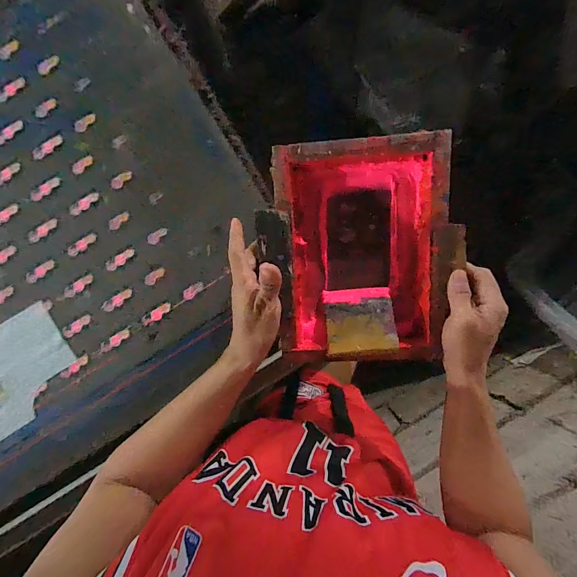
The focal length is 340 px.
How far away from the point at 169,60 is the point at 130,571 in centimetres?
64.1

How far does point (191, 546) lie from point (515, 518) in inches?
13.46

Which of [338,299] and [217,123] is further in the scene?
[217,123]

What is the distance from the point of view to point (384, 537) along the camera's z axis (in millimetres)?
260

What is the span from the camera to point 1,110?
55.3 centimetres

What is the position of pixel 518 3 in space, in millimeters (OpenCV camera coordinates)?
(819, -1004, 1233)

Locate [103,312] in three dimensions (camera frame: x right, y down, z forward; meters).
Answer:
(-0.286, 0.040, 0.532)

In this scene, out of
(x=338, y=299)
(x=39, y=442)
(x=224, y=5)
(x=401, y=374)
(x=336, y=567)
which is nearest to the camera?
(x=336, y=567)

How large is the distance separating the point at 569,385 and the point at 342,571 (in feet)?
2.406

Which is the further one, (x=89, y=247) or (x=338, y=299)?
(x=89, y=247)

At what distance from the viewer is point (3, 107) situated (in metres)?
0.555

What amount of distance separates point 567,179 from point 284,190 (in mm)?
1304

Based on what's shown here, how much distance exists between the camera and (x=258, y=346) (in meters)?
0.370

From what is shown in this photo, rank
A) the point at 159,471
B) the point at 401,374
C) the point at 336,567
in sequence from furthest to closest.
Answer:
1. the point at 401,374
2. the point at 159,471
3. the point at 336,567

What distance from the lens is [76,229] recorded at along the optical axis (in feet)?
1.780

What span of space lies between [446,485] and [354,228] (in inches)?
13.91

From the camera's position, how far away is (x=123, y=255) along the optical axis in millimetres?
534

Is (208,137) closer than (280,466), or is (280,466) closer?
(280,466)

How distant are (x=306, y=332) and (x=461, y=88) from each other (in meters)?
1.530

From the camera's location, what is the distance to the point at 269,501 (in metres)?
0.299

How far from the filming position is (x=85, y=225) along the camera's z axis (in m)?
0.544

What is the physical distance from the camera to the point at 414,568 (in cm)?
22.6

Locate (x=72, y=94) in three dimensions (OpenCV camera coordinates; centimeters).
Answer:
(-33.2, -29.8, 55.6)
